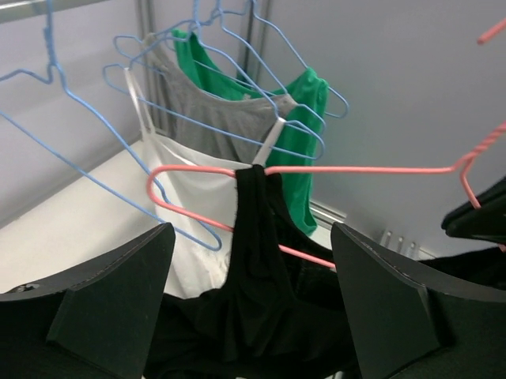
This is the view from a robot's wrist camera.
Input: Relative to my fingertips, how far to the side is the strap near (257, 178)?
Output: 0.3 centimeters right, more or less.
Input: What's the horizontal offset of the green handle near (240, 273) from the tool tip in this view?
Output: I can't tell, because I don't see any green handle.
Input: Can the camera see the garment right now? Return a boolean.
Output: true
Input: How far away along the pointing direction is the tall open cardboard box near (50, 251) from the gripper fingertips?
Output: I can't see the tall open cardboard box here.
